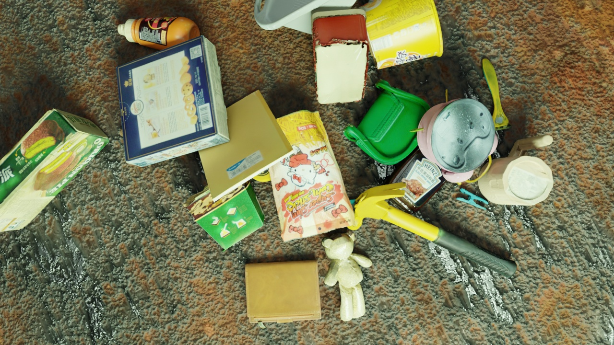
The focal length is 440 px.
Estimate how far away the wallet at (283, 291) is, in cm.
78.1
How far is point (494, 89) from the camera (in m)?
0.766
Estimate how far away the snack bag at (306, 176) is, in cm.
75.2
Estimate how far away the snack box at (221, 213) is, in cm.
75.9
